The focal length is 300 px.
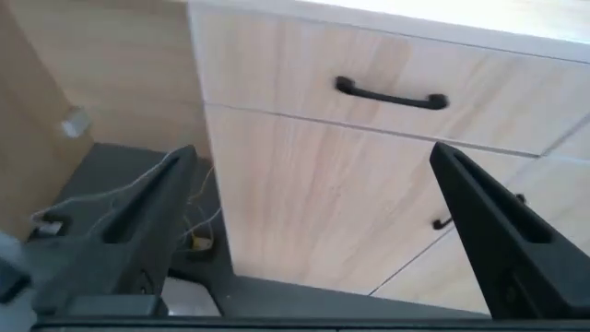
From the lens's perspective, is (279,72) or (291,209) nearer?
(279,72)

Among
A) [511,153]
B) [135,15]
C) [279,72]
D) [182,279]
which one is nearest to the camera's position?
[279,72]

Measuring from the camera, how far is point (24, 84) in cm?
97.2

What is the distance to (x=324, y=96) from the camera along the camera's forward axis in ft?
1.22

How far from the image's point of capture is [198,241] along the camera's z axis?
1110mm

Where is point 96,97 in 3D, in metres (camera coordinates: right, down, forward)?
(-0.771, -0.275, 1.171)

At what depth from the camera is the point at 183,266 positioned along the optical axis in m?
1.06

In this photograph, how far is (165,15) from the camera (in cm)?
84.4

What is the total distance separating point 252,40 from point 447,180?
265mm

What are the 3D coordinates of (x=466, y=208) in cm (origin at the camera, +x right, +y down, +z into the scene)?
(5.6, 1.3, 9.9)

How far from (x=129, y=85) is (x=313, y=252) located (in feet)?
2.89

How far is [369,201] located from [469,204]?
1.693ft

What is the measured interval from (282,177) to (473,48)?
13.87 inches

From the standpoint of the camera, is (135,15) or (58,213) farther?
(58,213)

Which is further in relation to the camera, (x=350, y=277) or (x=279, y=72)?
(x=350, y=277)

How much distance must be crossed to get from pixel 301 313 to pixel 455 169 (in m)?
1.02

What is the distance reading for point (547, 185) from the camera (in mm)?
507

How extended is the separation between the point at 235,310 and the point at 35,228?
0.79 metres

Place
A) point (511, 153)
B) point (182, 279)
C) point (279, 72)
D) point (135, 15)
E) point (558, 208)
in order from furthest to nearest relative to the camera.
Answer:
point (182, 279)
point (135, 15)
point (558, 208)
point (511, 153)
point (279, 72)

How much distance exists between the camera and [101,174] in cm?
121.8

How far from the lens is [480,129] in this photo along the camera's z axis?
0.40 meters

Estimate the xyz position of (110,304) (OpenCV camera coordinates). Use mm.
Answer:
(-37, 27, 60)

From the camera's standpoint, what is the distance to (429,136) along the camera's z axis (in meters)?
0.42
